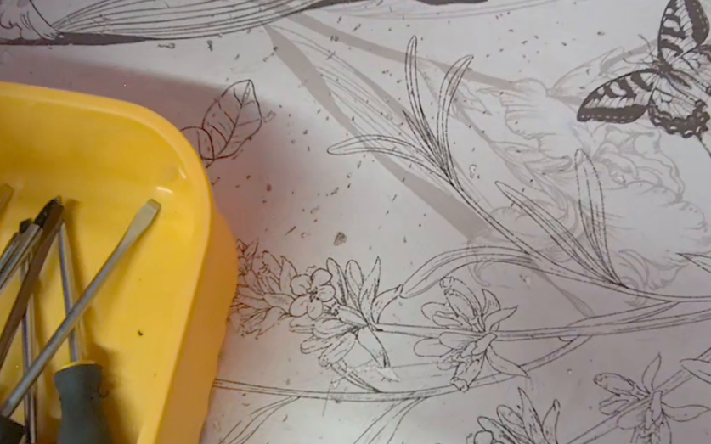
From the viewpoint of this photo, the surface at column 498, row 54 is 28.5 centimetres away.
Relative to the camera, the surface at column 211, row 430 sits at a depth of 25.2 centimetres.
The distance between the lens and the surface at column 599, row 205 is 25.3 centimetres.
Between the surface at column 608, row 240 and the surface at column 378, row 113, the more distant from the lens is the surface at column 378, row 113.
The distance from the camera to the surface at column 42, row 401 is 26.1 centimetres.
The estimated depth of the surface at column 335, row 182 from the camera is 27.8 centimetres.
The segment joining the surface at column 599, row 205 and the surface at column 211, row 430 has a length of 19.6 centimetres.
